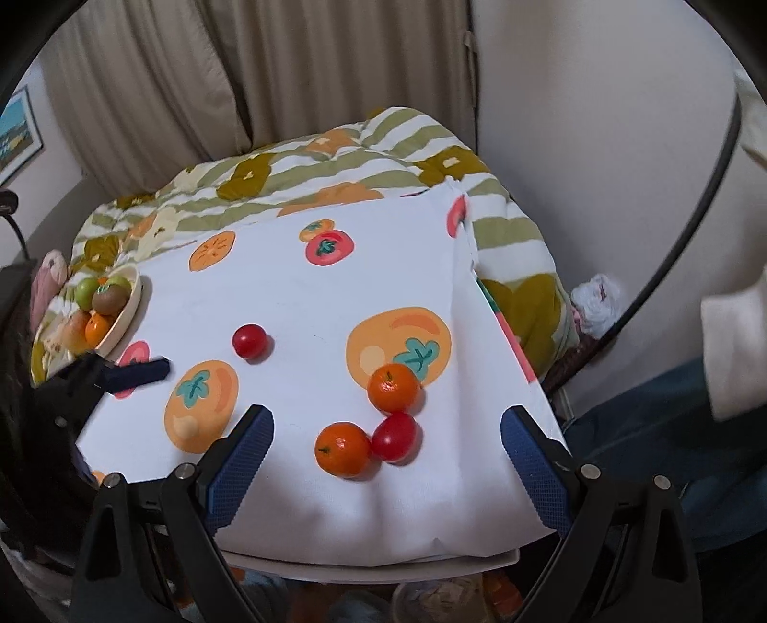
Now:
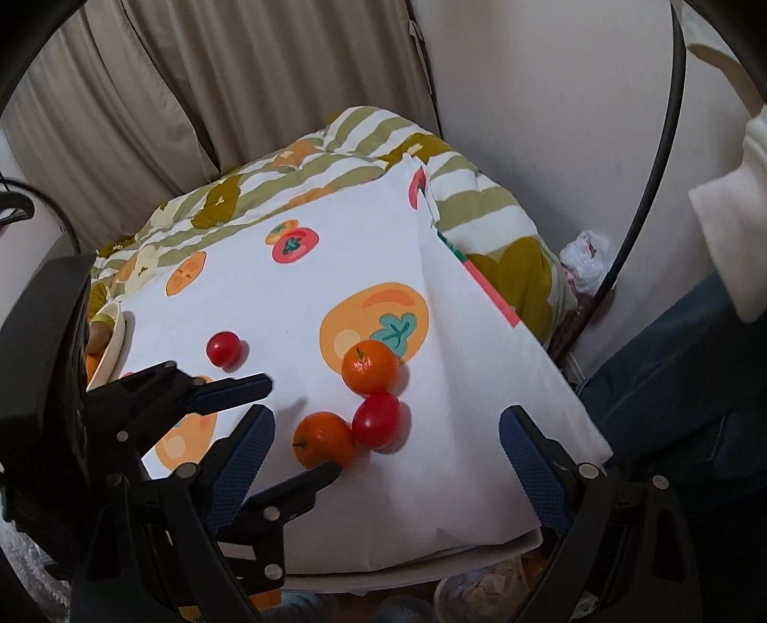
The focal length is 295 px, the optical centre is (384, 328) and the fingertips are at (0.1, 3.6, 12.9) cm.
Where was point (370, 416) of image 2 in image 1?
[390, 434]
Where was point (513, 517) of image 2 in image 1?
[498, 535]
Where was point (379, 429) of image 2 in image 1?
[396, 445]
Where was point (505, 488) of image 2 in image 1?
[497, 507]
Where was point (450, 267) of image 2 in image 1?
[480, 310]
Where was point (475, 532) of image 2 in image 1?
[465, 544]
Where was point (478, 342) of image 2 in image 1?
[491, 381]
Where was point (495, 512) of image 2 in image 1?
[485, 528]
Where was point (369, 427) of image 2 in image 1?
[388, 443]
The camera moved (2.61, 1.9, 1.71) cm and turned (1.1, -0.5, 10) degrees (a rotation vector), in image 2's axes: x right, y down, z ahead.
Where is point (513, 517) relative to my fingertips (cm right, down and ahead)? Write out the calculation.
In image 1: (498, 535)
Lens distortion: too large to triangulate
Depth by eye ≈ 11.5 cm
Right of the camera ≈ 6.5 cm
Down from the camera ≈ 9.5 cm
From the fingertips = (right, down, depth) - fingertips = (6.5, 9.5, 11.5) - (0.1, 3.6, 12.9) = (6.4, 5.9, -1.4) cm
If I closed now, would that point be between the fingertips? no
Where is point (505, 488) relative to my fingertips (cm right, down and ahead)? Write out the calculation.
In image 1: (497, 507)
Lens distortion: too large to triangulate
Depth by eye ≈ 12.6 cm
Right of the camera ≈ 6.3 cm
Down from the camera ≈ 8.2 cm
From the fingertips = (right, down, depth) - fingertips = (6.3, 8.2, 12.6) - (0.1, 3.6, 12.9) = (6.2, 4.6, -0.3) cm
If I closed now, would that point be between the fingertips? no
